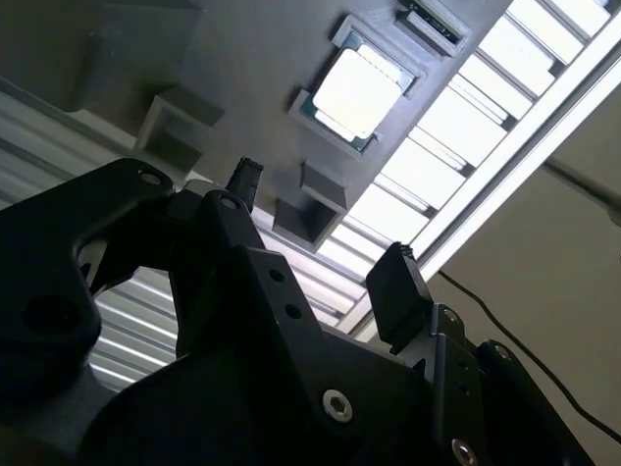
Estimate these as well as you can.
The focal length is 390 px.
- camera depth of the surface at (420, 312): 4.8 inches
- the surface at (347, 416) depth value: 2.4 inches
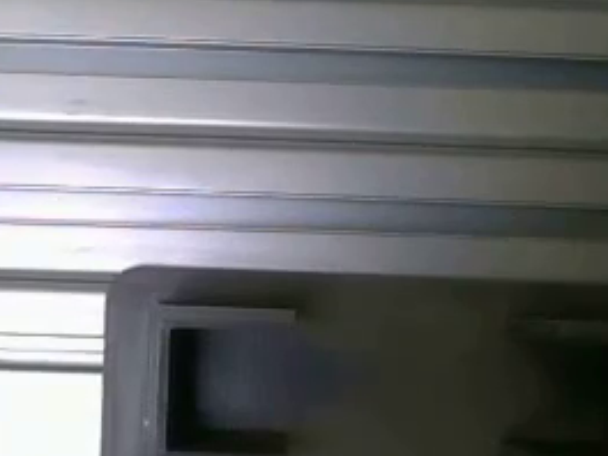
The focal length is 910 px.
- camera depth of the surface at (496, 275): 9.9 inches
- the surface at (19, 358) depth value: 9.5 inches
